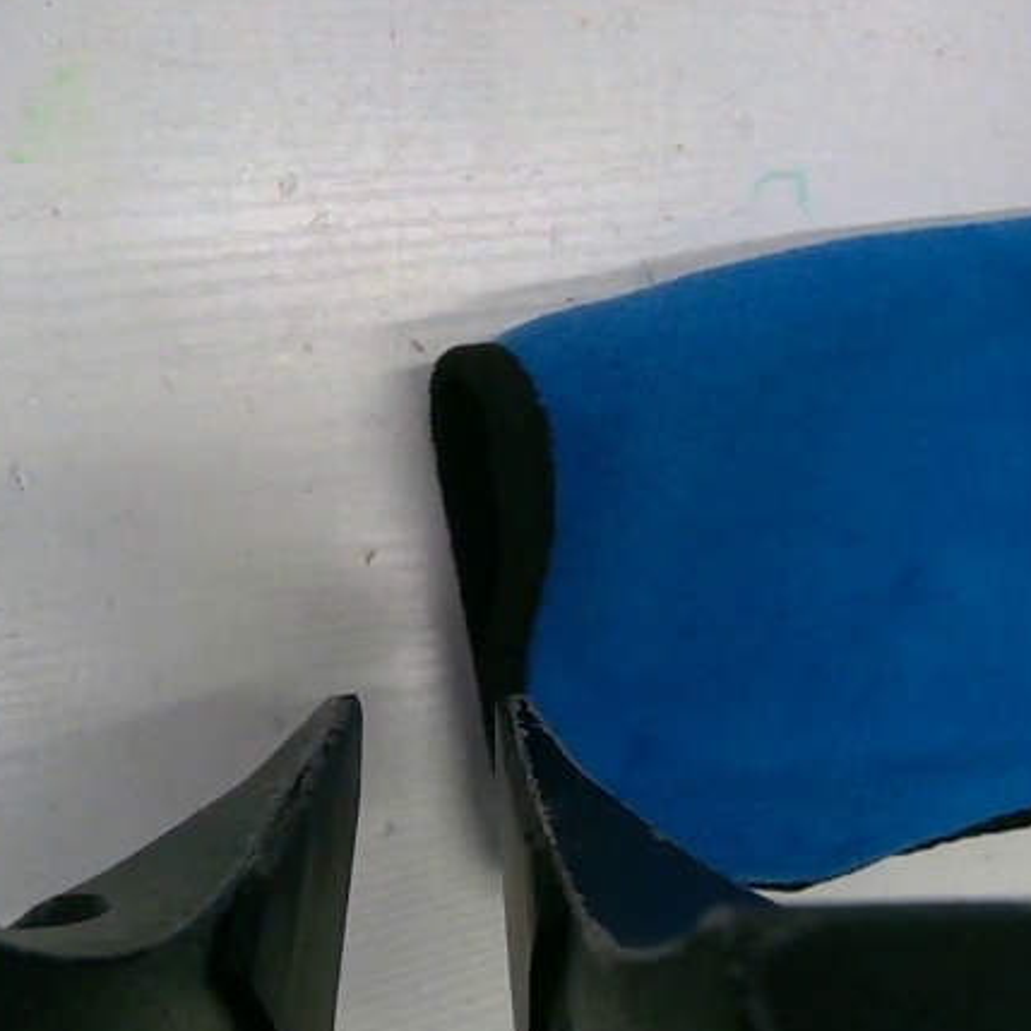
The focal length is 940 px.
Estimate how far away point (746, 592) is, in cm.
19.6
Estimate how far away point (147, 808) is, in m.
0.17
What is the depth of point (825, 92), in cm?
19.4
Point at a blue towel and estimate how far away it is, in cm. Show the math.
Pixel: (842, 537)
Edges: (819, 245), (931, 842)
Apparent span = sqrt((931 - 819)^2 + (842 - 245)^2) = 607 px
Actual span ≈ 14.0 cm
Distance from the camera = focal length * actual span / apparent span = 940 * 14.0 / 607 = 21.7 cm
